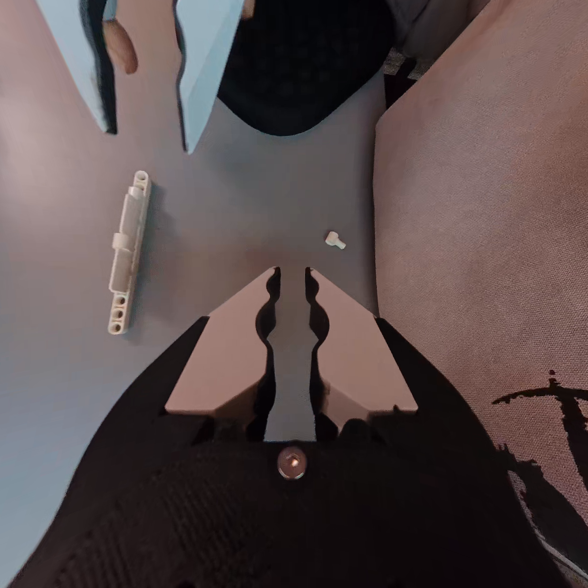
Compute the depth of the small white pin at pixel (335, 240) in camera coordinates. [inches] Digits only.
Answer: 7.6
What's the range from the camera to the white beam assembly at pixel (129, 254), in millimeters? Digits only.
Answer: 144
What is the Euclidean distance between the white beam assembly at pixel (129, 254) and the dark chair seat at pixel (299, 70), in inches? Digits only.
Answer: 7.1
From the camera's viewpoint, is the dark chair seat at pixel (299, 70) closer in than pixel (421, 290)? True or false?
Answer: False.
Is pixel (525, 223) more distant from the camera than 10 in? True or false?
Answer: False.
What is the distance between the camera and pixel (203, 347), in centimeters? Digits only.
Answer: 8.2
